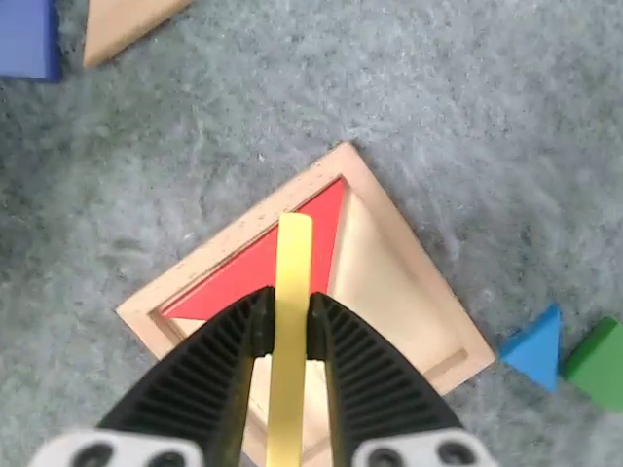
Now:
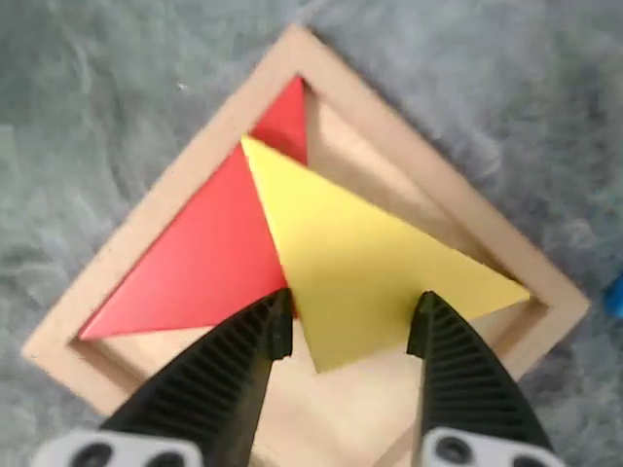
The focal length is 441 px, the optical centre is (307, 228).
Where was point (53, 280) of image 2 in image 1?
[141, 265]
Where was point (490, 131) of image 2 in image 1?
[455, 232]
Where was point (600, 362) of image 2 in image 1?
[492, 395]
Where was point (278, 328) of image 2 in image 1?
on the gripper
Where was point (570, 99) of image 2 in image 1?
[511, 224]
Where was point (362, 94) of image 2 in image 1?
[379, 195]
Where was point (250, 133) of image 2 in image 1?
[302, 203]
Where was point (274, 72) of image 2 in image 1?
[327, 169]
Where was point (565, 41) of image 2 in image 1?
[516, 187]
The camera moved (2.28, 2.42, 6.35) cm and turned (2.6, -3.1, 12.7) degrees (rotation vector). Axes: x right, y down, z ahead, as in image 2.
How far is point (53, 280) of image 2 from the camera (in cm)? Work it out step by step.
Match in image 1: (141, 265)
Lens distortion: small
With the camera's turn undone = (141, 265) rotated by (-2.6, 3.1, -12.7) degrees = (181, 317)
Disparity in x = 181 - 53 = 128 px
Pixels from centre = 181 - 307 = -126 px
Depth = (focal length * move right - pixels from centre * move ahead) / disparity = (441 * 2.28 - (-126) * 6.35) / 128 = (1005.48 - (-800.1)) / 128 = 1805.58 / 128 = 14.1 cm
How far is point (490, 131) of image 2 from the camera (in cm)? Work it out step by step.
Match in image 1: (455, 232)
Lens distortion: small
With the camera's turn undone = (455, 232) rotated by (-2.6, 3.1, -12.7) degrees = (481, 216)
Disparity in y = 216 - 131 = 85 px
Pixels from centre = 216 - 228 = -12 px
Depth = (focal length * move down - pixels from centre * move ahead) / disparity = (441 * 2.42 - (-12) * 6.35) / 85 = (1067.22 - (-76.2)) / 85 = 1143.42 / 85 = 13.5 cm
